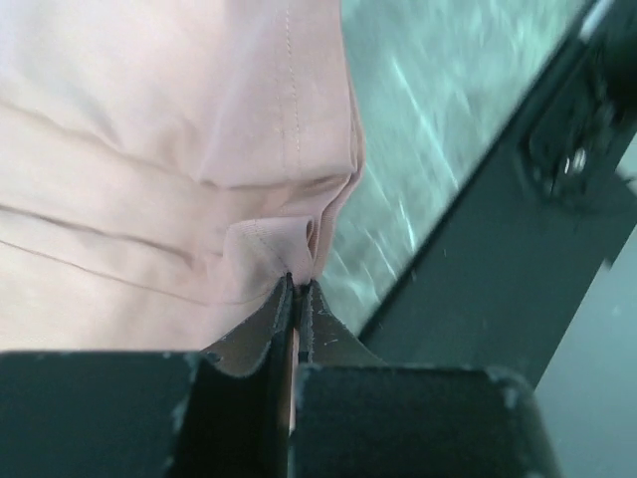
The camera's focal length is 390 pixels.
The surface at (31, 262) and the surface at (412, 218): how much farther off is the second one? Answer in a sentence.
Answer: Measured from the camera, the surface at (412, 218) sits behind the surface at (31, 262) by 0.058m.
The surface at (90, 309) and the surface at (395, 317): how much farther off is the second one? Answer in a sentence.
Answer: Measured from the camera, the surface at (395, 317) sits behind the surface at (90, 309) by 0.043m.
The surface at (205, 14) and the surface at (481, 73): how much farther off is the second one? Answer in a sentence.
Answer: Measured from the camera, the surface at (481, 73) sits behind the surface at (205, 14) by 0.050m.
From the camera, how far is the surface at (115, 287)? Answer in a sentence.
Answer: Relative to the camera, the surface at (115, 287) sits at a depth of 0.195m.
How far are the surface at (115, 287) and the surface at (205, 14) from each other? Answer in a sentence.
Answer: From the surface at (115, 287) to the surface at (205, 14) it is 0.157m.
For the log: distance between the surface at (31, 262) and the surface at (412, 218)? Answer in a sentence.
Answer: The 3D distance between the surface at (31, 262) and the surface at (412, 218) comes to 0.207m.
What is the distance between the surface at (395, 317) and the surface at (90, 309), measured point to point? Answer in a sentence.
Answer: The 3D distance between the surface at (395, 317) and the surface at (90, 309) comes to 0.166m.
